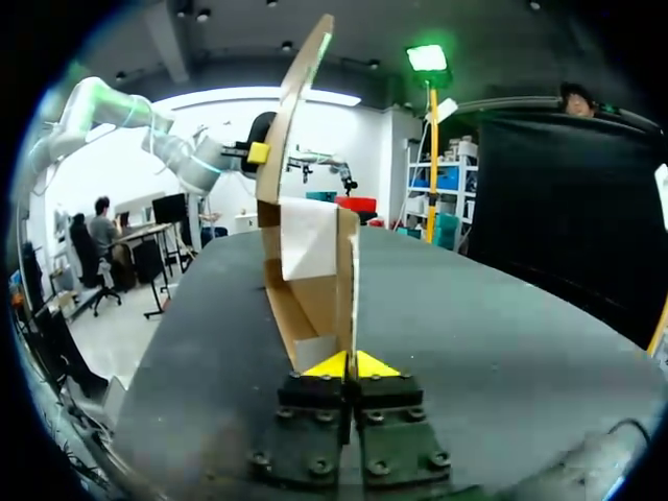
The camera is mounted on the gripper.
Measured from the camera, the farther of point (333, 111) and point (364, 394) is point (333, 111).
Point (364, 394) lies at a distance from point (333, 111) of about 3.9 m.
Point (167, 253) lies at a distance from point (471, 158) of about 3.9 m.
Subtracting the depth of point (190, 318) from that of point (471, 158) gives 2.2 m.
The image puts point (167, 253) at a depth of 1.7 m.
A straight line from point (207, 365) to point (423, 167) would be 3.9 m long.
Looking through the camera, point (423, 167) is about 3.3 m away.
